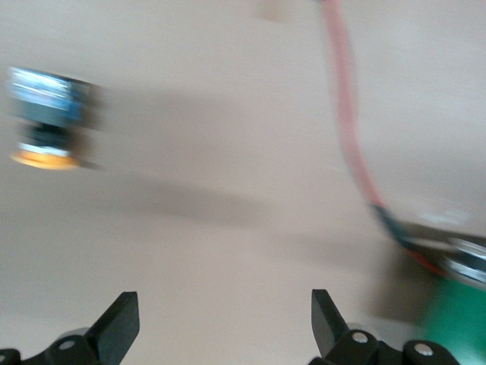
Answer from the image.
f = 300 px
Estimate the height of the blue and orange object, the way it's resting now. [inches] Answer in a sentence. It's 1.1 inches tall.
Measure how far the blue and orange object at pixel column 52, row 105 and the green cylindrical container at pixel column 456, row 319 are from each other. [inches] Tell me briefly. Best guess: 14.7 inches.
